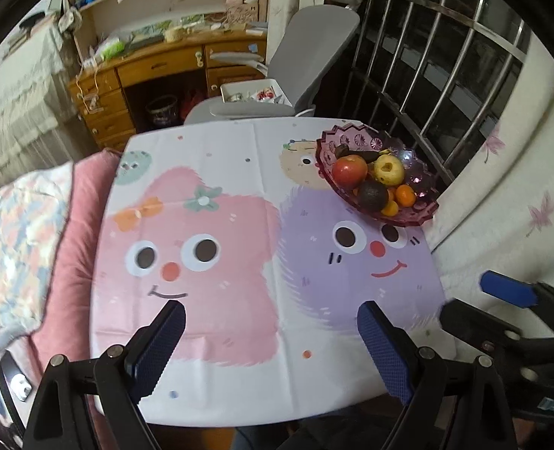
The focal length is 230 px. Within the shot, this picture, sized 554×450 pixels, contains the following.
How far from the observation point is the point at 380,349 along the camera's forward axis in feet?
0.268

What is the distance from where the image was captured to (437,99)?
434mm

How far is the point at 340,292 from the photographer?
35.5cm

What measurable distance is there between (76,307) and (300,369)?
57.6cm

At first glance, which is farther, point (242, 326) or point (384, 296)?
point (384, 296)

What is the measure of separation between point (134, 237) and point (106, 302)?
0.132 m

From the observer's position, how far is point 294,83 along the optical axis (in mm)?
708

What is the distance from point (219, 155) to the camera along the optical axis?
0.489 meters

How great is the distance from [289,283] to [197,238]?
172mm

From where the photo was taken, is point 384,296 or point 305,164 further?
point 305,164

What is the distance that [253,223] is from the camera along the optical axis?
0.408 metres

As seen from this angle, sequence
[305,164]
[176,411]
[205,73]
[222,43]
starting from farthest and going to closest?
[205,73], [222,43], [305,164], [176,411]

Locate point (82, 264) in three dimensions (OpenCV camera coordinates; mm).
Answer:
(-545, 100, 478)

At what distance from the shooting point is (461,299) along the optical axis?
31.5 centimetres

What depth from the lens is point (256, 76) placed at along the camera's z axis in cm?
110.9

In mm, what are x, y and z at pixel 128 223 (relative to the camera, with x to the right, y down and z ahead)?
(-291, -8, 389)

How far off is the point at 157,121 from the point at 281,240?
1474 mm

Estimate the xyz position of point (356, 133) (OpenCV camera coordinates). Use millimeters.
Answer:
(183, -212, 487)

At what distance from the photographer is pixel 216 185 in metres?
0.446

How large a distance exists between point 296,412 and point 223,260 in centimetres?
26.6

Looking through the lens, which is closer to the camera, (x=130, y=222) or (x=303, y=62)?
(x=130, y=222)

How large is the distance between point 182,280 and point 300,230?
21.8 cm

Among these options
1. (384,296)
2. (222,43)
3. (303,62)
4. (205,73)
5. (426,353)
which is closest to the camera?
(426,353)
